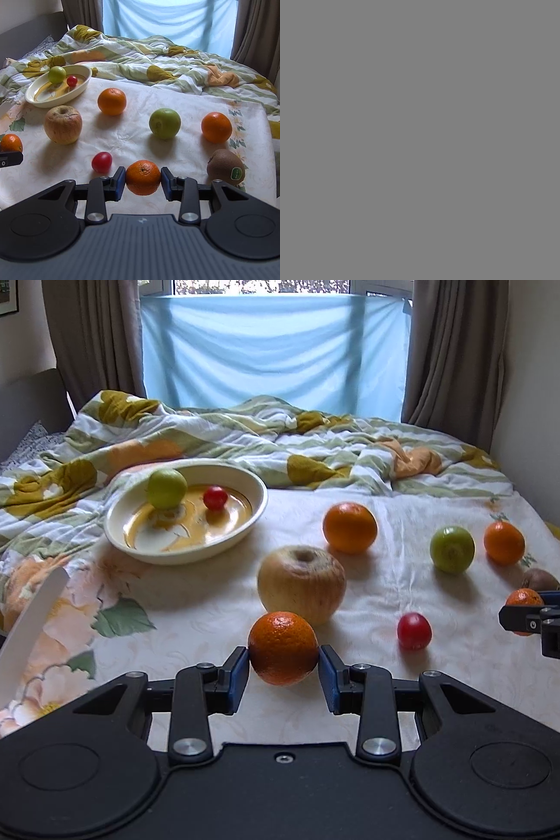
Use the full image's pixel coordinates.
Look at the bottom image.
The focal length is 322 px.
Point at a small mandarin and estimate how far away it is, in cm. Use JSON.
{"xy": [283, 648], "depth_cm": 13.5}
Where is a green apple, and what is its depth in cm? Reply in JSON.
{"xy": [452, 549], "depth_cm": 29.5}
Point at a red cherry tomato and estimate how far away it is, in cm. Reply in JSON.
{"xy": [215, 497], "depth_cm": 36.6}
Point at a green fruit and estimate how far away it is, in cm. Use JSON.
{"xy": [166, 488], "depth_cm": 35.9}
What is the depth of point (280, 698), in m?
0.225
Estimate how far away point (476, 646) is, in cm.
25.2
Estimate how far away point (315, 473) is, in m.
0.763
